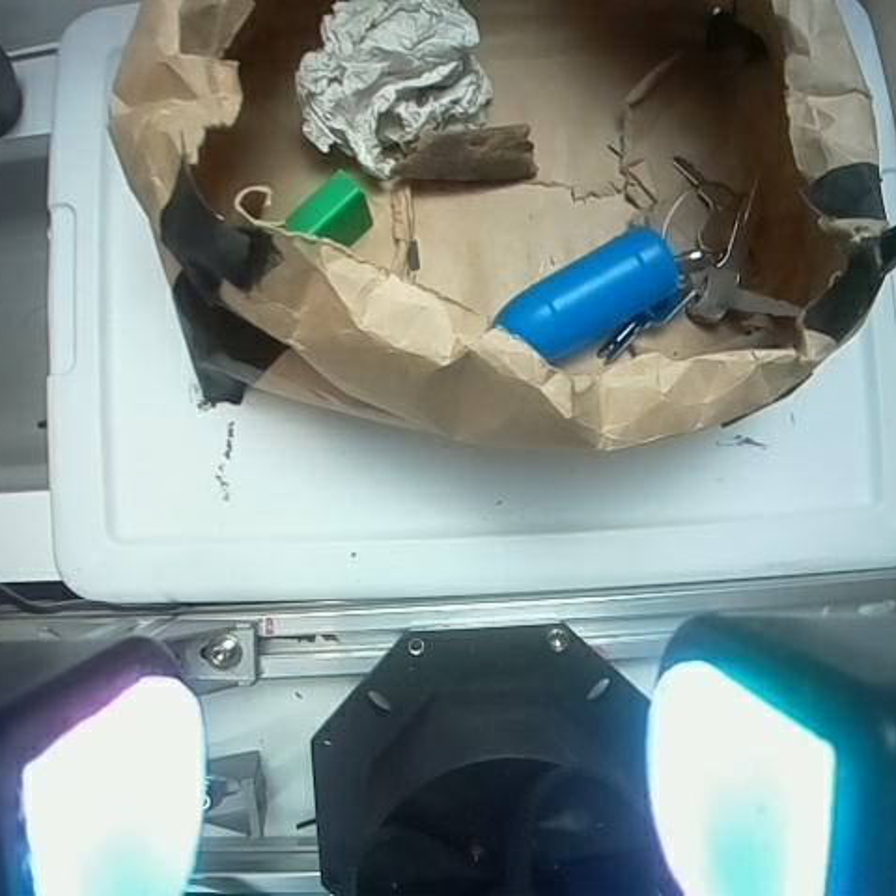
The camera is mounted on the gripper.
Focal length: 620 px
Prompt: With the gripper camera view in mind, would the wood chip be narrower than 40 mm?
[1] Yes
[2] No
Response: [1]

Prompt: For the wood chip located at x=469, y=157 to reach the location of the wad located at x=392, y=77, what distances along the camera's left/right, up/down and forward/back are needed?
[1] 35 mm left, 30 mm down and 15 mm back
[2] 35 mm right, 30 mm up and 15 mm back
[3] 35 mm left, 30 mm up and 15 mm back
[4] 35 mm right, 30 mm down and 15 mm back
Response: [3]

